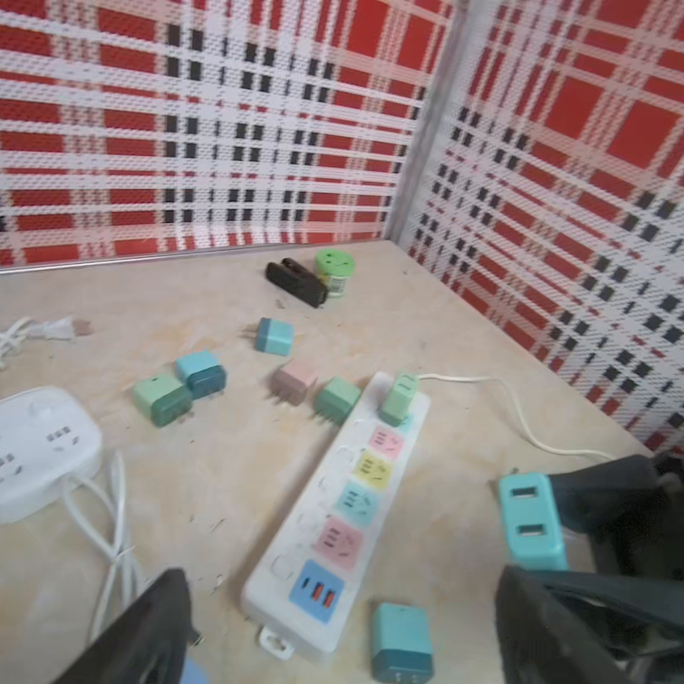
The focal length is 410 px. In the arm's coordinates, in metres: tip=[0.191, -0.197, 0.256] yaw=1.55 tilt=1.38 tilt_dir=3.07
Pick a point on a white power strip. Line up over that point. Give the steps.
White power strip: pixel (281, 567)
Where the gripper would land: below the image
Error right in the image ≈ 0.011 m
Error up in the image ≈ 0.116 m
Image right, in the arm's axes = (cos(yaw), sin(yaw)) = (cos(1.55), sin(1.55)) = (0.021, 1.000)
Image up, in the arm's axes = (-sin(yaw), cos(yaw)) = (-1.000, 0.021)
Move = error right × image right + error up × image up = 0.011 × (0.021, 1.000) + 0.116 × (-1.000, 0.021) = (-0.116, 0.013) m
Goal = tip + move = (0.191, -0.197) + (-0.116, 0.013) = (0.075, -0.184) m
Distance to move = √((-0.116)² + 0.013²) = 0.117 m
Lined up to begin with (within 0.02 m)? 0.117 ≥ 0.02, so no
